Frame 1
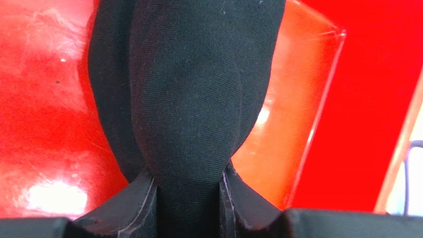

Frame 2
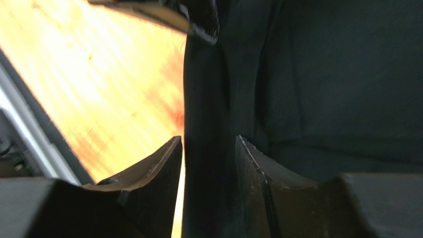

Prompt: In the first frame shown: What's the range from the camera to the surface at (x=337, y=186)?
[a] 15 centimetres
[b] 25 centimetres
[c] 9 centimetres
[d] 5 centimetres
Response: [b] 25 centimetres

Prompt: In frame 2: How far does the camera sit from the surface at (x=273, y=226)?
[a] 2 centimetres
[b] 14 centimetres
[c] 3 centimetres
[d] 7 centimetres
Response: [d] 7 centimetres

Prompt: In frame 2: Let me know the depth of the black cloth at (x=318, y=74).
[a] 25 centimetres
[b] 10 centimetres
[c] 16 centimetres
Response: [c] 16 centimetres

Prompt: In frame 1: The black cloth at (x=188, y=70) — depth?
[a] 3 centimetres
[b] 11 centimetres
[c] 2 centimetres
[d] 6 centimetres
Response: [b] 11 centimetres

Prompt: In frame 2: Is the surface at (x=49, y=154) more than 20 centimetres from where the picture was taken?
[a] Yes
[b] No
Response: [a] Yes

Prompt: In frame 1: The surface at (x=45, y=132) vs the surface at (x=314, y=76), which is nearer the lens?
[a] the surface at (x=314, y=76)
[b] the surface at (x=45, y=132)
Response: [b] the surface at (x=45, y=132)

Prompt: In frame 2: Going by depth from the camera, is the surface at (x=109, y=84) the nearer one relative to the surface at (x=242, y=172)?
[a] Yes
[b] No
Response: [b] No

